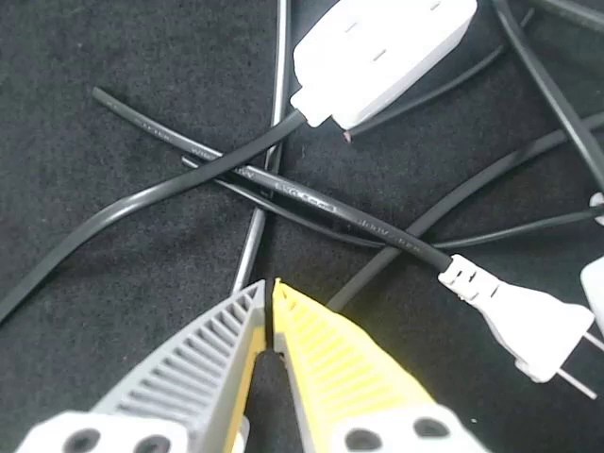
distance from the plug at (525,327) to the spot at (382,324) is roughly 1.6 inches
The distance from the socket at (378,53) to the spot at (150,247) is 3.6 inches.
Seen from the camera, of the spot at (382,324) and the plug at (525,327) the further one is the spot at (382,324).
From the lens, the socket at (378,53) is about 4.7 inches away.
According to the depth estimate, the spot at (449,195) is 5.3 inches from the camera.
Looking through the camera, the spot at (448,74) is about 5.4 inches away.
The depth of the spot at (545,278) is 5.2 inches.
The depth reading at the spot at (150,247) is 5.6 inches.
